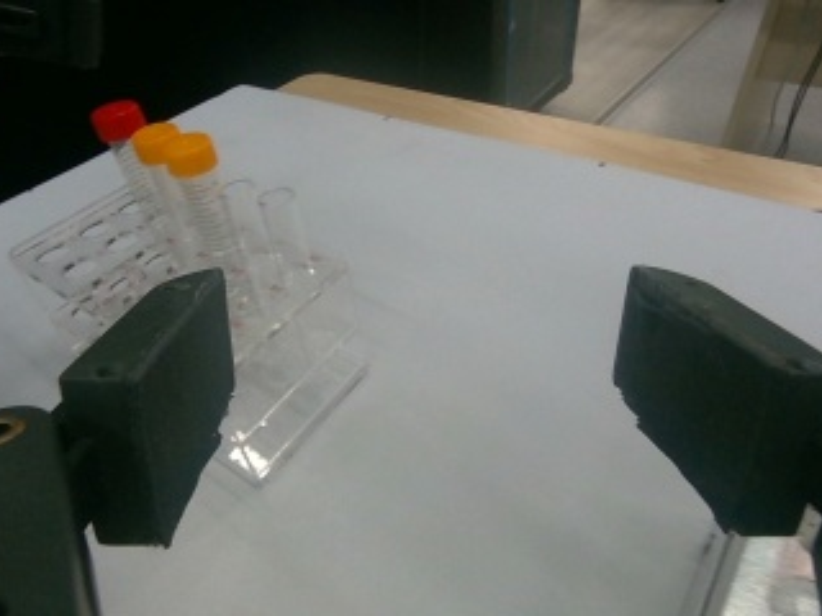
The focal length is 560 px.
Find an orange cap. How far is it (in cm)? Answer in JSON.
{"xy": [191, 155], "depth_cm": 22.6}
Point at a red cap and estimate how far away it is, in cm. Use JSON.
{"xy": [119, 119], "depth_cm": 24.6}
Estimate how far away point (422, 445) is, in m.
0.25
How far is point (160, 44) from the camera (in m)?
0.93
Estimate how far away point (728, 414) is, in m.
0.08
